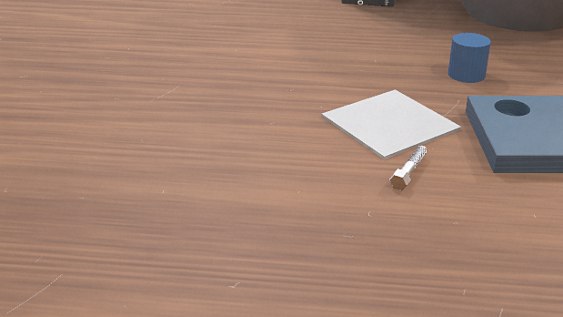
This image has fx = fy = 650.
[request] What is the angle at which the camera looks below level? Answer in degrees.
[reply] 32
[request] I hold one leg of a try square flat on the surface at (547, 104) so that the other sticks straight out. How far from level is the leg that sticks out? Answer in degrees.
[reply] 90
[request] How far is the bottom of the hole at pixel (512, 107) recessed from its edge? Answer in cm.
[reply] 0.9
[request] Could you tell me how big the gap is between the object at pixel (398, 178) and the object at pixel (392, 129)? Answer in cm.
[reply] 0.8
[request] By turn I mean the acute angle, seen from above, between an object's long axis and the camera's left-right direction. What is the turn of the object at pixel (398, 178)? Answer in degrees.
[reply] 60
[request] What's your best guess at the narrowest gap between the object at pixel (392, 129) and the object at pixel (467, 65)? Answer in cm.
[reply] 5.0
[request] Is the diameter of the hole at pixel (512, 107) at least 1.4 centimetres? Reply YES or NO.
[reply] YES
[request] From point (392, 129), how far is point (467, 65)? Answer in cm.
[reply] 9.6
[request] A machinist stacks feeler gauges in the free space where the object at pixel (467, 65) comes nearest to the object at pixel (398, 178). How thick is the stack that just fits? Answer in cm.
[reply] 11.1
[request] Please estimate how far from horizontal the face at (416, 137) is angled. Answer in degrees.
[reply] 0
